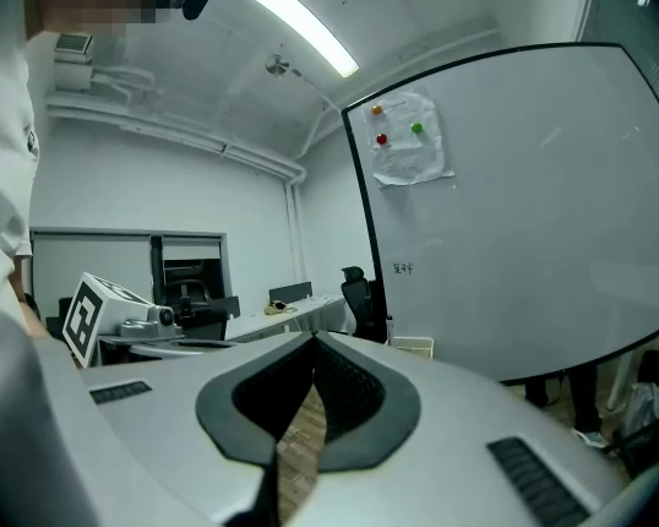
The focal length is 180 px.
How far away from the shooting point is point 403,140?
16.81 inches

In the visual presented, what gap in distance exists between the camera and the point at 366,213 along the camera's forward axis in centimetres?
51.1

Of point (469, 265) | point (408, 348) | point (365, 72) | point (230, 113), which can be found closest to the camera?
point (469, 265)

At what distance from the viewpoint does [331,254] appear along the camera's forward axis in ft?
9.217

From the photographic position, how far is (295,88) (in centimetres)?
180.0

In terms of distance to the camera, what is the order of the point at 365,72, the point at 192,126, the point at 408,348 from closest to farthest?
the point at 408,348 < the point at 192,126 < the point at 365,72

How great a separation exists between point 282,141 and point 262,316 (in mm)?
2771

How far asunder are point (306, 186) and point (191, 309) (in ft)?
8.518

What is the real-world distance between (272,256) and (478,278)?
248.4cm

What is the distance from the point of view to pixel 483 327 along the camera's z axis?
0.375m

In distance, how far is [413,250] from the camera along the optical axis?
455 mm

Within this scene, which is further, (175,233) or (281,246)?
(281,246)

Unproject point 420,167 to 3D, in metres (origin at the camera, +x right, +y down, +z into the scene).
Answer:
(0.241, -0.244, 0.416)

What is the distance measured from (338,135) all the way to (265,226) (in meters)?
1.872

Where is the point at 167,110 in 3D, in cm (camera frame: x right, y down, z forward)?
(-201.0, -184.6, 133.8)

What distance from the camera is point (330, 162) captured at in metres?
2.695

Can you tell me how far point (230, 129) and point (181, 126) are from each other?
891mm

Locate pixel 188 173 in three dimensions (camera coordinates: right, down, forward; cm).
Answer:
(-165.2, -102.1, 165.7)

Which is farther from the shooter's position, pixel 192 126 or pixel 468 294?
pixel 192 126

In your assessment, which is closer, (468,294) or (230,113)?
(468,294)

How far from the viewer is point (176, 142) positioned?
4.900 ft

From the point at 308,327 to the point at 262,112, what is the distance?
3.329 metres

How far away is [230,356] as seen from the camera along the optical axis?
0.231 feet
